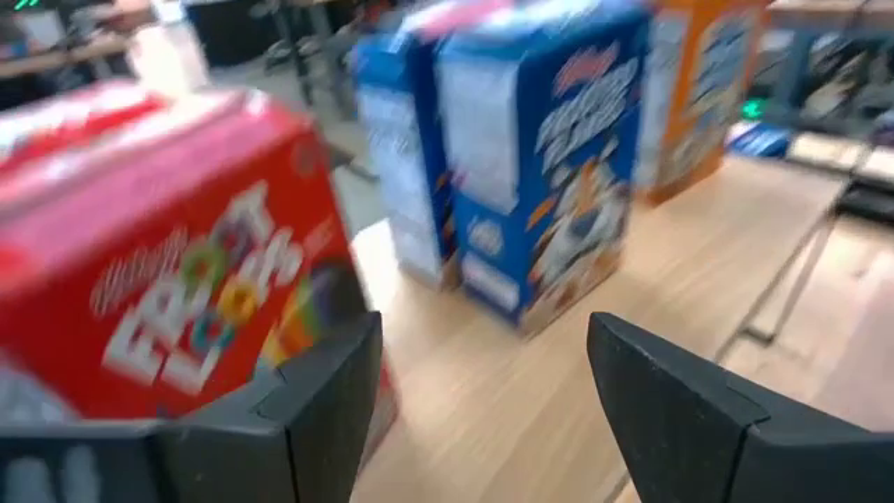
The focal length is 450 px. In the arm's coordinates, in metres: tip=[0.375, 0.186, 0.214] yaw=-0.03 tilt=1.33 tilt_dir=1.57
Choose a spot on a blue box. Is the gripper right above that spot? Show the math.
Blue box: at (538, 70)
Going straight down, the gripper lands at: (504, 494)
Gap right in the picture ≈ 0.022 m
Gap up in the picture ≈ 0.066 m
Picture right, in the arm's axes = (cos(yaw), sin(yaw)) = (cos(-0.03), sin(-0.03)) = (1.000, -0.030)
Picture up, in the arm's axes = (-sin(yaw), cos(yaw)) = (0.030, 1.000)
Move = gap right · picture right + gap up · picture up = 0.022 · (1.000, -0.030) + 0.066 · (0.030, 1.000) = (0.024, 0.065) m
Target = tip + move = (0.375, 0.186) + (0.024, 0.065) = (0.399, 0.251) m
Distance to move = √(0.024² + 0.065²) = 0.069 m
Lined up (within 0.02 m)? 0.069 ≥ 0.02, so no
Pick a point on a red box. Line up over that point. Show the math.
Red box: at (178, 266)
Going straight down, the gripper lands at: (504, 494)
Gap right in the picture ≈ -0.065 m
Gap up in the picture ≈ -0.002 m
Picture right, in the arm's axes = (cos(yaw), sin(yaw)) = (cos(-0.03), sin(-0.03)) = (1.000, -0.030)
Picture up, in the arm's axes = (-sin(yaw), cos(yaw)) = (0.030, 1.000)
Move = gap right · picture right + gap up · picture up = -0.065 · (1.000, -0.030) + (-0.002) · (0.030, 1.000) = (-0.065, 0.000) m
Target = tip + move = (0.375, 0.186) + (-0.065, 0.000) = (0.310, 0.186) m
Distance to move = √((-0.065)² + 0.000²) = 0.065 m
Lined up to begin with (within 0.02 m)? 0.065 ≥ 0.02, so no
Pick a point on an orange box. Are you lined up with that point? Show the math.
Orange box: at (706, 30)
Going straight down, the gripper lands at: (504, 494)
Gap right in the picture ≈ 0.117 m
Gap up in the picture ≈ 0.159 m
Picture right, in the arm's axes = (cos(yaw), sin(yaw)) = (cos(-0.03), sin(-0.03)) = (1.000, -0.030)
Picture up, in the arm's axes = (-sin(yaw), cos(yaw)) = (0.030, 1.000)
Move = gap right · picture right + gap up · picture up = 0.117 · (1.000, -0.030) + 0.159 · (0.030, 1.000) = (0.122, 0.155) m
Target = tip + move = (0.375, 0.186) + (0.122, 0.155) = (0.497, 0.341) m
Distance to move = √(0.122² + 0.155²) = 0.197 m
Lined up (within 0.02 m)? 0.197 ≥ 0.02, so no
